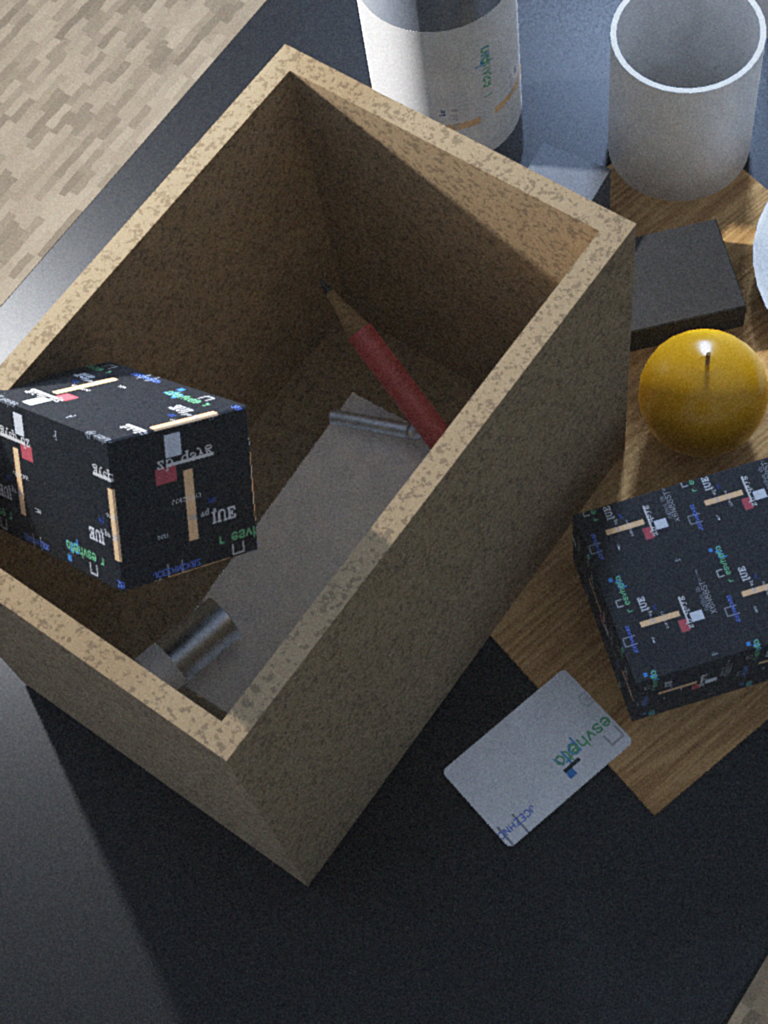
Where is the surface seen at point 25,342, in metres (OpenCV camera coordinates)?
(-0.162, -0.077, 0.757)

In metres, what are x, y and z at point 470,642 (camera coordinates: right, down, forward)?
(0.045, 0.069, 0.881)

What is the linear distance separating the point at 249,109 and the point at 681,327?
0.296 metres

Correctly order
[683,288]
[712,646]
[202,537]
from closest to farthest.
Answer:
1. [202,537]
2. [712,646]
3. [683,288]

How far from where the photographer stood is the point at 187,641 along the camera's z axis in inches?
33.26

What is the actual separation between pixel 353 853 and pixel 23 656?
198 mm

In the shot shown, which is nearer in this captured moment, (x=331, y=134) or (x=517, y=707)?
(x=331, y=134)

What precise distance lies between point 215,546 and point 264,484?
250 millimetres

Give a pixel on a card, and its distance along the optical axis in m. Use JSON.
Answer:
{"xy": [537, 757], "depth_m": 0.875}

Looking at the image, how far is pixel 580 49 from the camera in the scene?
1.075 metres

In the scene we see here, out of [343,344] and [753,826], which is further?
[343,344]

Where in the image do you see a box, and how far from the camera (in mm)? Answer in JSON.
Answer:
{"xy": [125, 473], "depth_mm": 673}

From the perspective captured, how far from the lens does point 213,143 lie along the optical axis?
2.604 feet

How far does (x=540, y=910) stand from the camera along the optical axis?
33.25 inches

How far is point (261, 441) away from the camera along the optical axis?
3.185ft

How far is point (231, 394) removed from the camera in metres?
0.933

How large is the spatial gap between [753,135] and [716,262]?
116mm

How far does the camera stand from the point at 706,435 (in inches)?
35.23

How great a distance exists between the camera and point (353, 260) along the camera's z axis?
0.939m
